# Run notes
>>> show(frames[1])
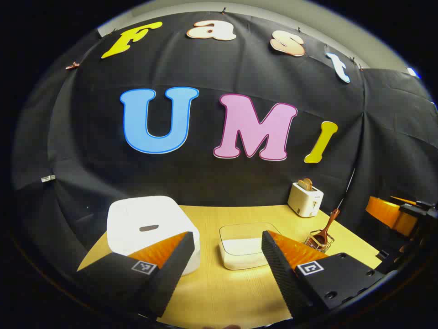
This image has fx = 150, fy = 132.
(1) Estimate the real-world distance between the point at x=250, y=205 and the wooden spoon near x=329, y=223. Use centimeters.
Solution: The distance separating the point at x=250, y=205 and the wooden spoon near x=329, y=223 is roughly 45.7 cm.
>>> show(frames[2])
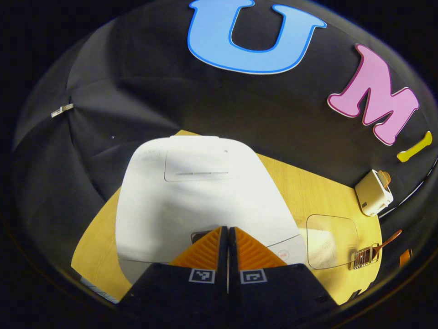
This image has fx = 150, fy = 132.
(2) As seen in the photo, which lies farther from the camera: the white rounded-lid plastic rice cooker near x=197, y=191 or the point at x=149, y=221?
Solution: Of the white rounded-lid plastic rice cooker near x=197, y=191 and the point at x=149, y=221, the more remote from the camera is the white rounded-lid plastic rice cooker near x=197, y=191.
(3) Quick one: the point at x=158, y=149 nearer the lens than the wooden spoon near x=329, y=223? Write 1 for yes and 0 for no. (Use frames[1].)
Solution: 0
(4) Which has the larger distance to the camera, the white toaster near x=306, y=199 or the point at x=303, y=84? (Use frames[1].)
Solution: Of the white toaster near x=306, y=199 and the point at x=303, y=84, the camera is farther from the white toaster near x=306, y=199.
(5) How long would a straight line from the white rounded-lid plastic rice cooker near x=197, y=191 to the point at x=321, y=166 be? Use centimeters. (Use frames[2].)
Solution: Going straight from the white rounded-lid plastic rice cooker near x=197, y=191 to the point at x=321, y=166 covers 54.0 cm.
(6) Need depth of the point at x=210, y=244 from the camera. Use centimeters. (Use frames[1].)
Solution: From where the picture was taken, the point at x=210, y=244 is about 48.6 cm away.
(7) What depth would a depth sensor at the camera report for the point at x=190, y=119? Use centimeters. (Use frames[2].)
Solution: In camera coordinates, the point at x=190, y=119 has a depth of 49.7 cm.
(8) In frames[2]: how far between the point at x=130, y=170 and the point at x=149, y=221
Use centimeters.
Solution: The segment joining the point at x=130, y=170 and the point at x=149, y=221 has a length of 10.6 cm.
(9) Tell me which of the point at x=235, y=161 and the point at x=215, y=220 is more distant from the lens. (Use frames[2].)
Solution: Of the point at x=235, y=161 and the point at x=215, y=220, the more remote from the camera is the point at x=235, y=161.
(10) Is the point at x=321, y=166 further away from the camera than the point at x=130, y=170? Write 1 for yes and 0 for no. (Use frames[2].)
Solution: 1
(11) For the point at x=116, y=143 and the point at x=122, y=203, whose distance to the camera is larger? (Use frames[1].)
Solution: Measured from the camera, the farther of the point at x=116, y=143 and the point at x=122, y=203 is the point at x=116, y=143.
